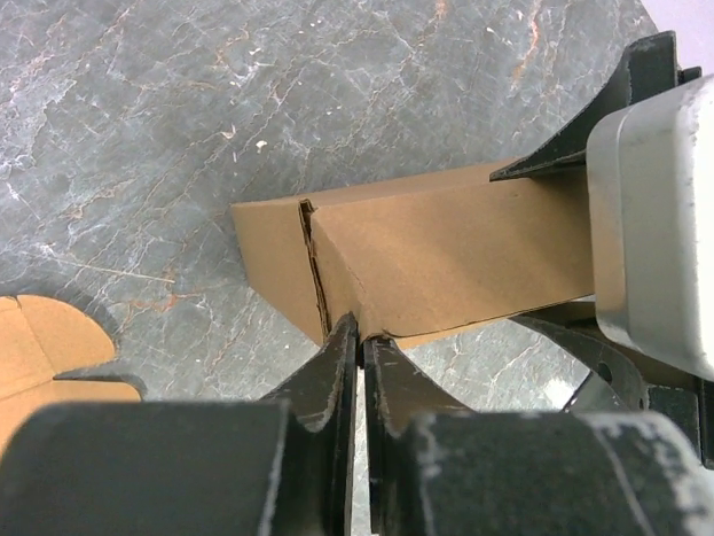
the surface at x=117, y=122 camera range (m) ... 0.315
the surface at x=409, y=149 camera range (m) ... 0.394
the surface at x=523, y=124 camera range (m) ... 0.442
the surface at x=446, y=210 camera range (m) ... 0.169
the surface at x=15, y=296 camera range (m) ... 0.263
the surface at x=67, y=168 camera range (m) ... 0.301
